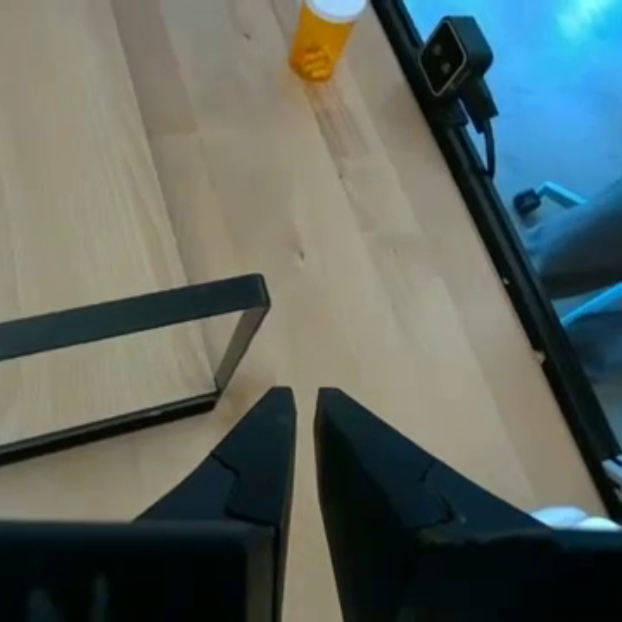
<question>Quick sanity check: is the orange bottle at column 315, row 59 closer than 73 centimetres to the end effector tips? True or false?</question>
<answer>true</answer>
